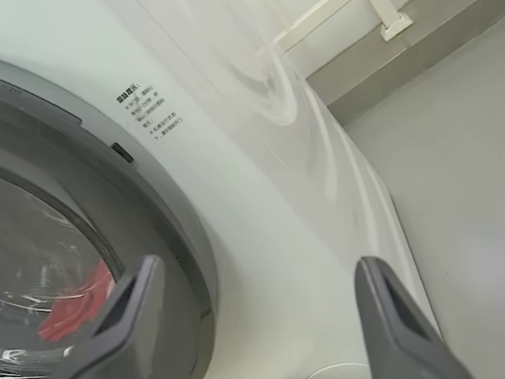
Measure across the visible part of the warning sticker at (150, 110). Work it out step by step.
Actual size: about 4.7 cm
Endpoints: (127, 87), (171, 131)
Size in the image = sqrt((171 - 127)^2 + (131 - 87)^2) = 62 px
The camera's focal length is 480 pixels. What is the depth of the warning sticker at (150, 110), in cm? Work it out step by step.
Depth = focal length * actual size / size in the image = 480 * 4.7 / 62 = 36.4 cm
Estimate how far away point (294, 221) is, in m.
0.443
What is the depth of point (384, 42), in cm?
125.6
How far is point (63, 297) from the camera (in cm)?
63.5
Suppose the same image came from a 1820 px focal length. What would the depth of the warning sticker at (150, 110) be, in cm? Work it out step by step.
Depth = focal length * actual size / size in the image = 1820 * 4.7 / 62 = 138.0 cm
